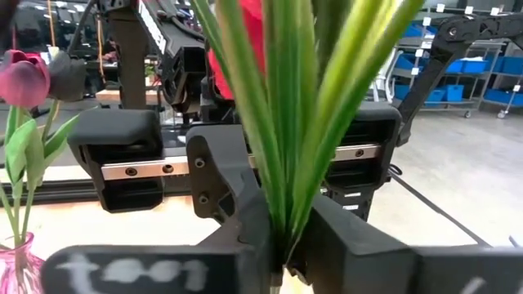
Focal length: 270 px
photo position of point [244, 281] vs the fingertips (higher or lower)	lower
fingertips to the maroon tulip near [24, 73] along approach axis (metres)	0.13
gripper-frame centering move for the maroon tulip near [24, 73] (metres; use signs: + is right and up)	-0.21, 0.04
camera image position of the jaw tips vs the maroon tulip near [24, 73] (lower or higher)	lower
